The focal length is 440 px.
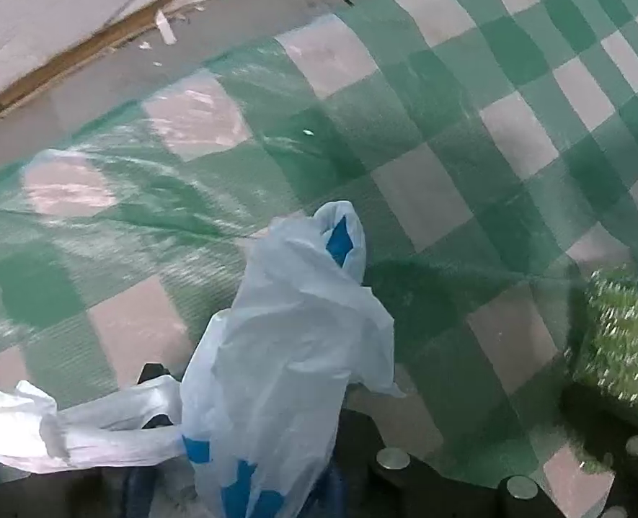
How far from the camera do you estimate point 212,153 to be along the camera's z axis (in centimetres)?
15.6

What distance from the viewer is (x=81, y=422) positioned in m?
0.069

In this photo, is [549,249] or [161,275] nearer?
[161,275]

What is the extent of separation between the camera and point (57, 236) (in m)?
0.143

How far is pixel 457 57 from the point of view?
0.575 ft

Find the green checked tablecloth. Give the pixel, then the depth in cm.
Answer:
(485, 135), 17.4 cm

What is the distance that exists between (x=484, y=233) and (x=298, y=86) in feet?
0.302

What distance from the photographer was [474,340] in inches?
6.17

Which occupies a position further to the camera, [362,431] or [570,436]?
[570,436]

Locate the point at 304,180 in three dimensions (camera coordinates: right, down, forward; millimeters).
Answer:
(-5, -29, 161)

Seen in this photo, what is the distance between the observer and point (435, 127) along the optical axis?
0.563 ft

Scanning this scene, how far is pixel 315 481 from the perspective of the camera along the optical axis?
3.20 inches

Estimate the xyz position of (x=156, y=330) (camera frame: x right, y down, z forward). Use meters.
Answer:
(-0.055, 0.025, 0.143)

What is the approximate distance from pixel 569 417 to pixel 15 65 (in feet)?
2.651

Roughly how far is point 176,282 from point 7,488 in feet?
0.314

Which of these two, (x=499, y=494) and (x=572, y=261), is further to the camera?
(x=572, y=261)

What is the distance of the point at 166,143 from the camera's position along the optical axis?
0.153 meters

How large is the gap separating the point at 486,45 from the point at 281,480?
0.634ft
